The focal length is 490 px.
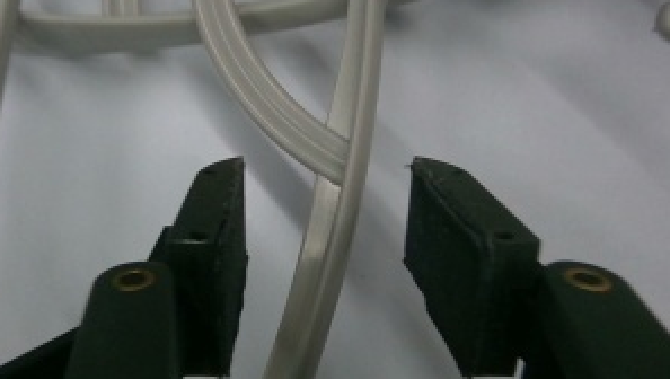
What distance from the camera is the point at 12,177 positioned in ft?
0.444

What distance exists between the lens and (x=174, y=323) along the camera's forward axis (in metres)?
0.059

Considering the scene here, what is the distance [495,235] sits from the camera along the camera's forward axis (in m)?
0.072

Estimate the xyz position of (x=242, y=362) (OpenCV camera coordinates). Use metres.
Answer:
(-0.024, 0.044, 0.126)

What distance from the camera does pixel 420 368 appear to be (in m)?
0.125

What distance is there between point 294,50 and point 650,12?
0.101 metres

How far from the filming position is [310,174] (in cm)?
13.6

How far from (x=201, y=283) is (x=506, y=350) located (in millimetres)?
46

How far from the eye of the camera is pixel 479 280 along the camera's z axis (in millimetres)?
72

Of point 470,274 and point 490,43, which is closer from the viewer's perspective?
point 470,274

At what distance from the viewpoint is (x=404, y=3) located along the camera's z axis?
0.135m

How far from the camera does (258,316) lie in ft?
0.420

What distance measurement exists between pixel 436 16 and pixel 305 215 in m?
0.070

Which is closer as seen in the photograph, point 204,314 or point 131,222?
point 204,314

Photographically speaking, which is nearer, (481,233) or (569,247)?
(481,233)

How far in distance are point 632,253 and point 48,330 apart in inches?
6.04

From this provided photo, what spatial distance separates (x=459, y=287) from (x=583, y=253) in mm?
68

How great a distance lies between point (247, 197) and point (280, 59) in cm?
4.2

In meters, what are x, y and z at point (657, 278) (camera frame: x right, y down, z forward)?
(0.079, 0.022, 0.130)

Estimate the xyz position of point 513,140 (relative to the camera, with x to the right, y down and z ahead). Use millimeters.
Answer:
(48, -13, 137)

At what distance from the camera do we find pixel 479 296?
0.238ft
